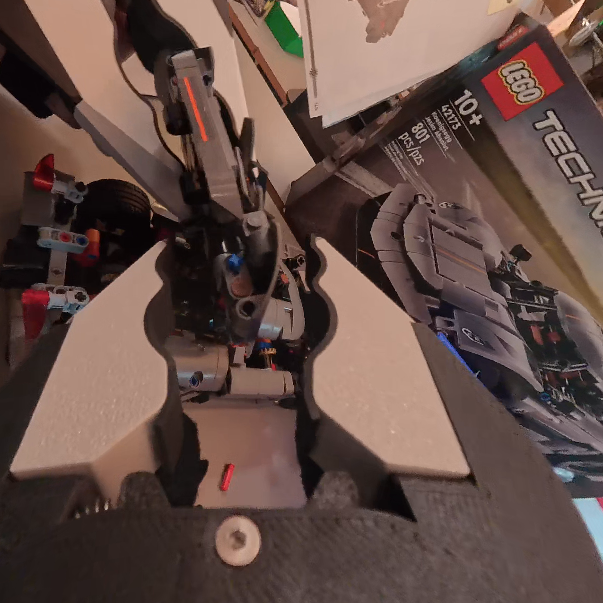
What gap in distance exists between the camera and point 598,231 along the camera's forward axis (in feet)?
1.087

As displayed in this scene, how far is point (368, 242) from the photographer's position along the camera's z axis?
0.408m

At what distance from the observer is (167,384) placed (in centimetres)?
7.3

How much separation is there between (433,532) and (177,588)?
0.117 ft

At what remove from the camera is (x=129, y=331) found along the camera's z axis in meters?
0.083

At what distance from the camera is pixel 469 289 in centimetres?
38.3

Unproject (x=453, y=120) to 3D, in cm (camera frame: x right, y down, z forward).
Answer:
(12.6, -15.6, 34.2)

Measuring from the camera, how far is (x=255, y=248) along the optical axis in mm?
110

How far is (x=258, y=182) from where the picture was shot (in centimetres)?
15.0

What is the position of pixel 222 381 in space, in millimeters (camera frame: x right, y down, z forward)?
(-43, 42, 198)

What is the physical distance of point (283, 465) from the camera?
0.283 metres

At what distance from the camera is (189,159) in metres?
0.138

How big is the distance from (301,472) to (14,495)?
262 mm

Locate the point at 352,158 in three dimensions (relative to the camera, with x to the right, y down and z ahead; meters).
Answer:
(0.048, -0.146, 0.391)

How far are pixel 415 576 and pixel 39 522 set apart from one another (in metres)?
0.051
